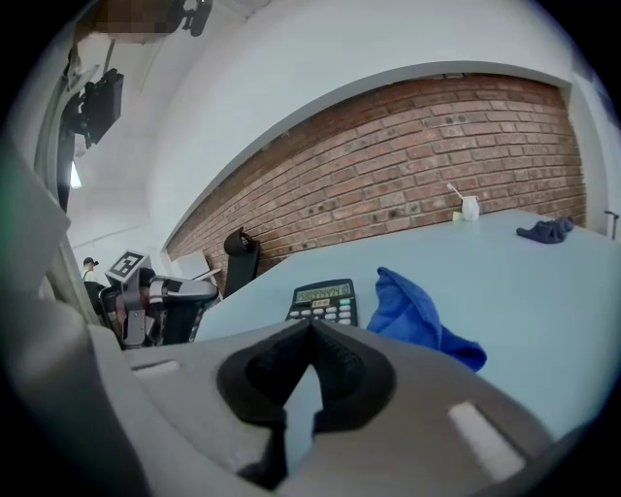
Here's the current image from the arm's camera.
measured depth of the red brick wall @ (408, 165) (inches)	20.6
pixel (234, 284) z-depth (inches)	37.3
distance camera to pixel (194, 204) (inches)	45.4
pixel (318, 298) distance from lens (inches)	10.1
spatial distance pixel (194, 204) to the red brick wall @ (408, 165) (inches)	65.1
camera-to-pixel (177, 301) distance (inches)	6.1
